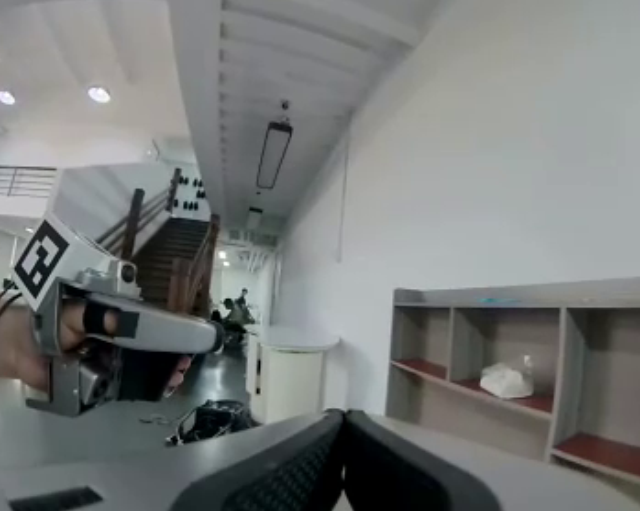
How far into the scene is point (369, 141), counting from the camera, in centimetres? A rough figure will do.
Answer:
I'd say 185 cm.
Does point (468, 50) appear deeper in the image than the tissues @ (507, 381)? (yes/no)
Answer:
Yes
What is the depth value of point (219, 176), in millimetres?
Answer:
3829 mm.
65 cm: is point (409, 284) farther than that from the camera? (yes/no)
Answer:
Yes
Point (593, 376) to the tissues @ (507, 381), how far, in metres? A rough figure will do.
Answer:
Best guess: 0.19 m.
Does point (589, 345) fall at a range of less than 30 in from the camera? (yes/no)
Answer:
Yes
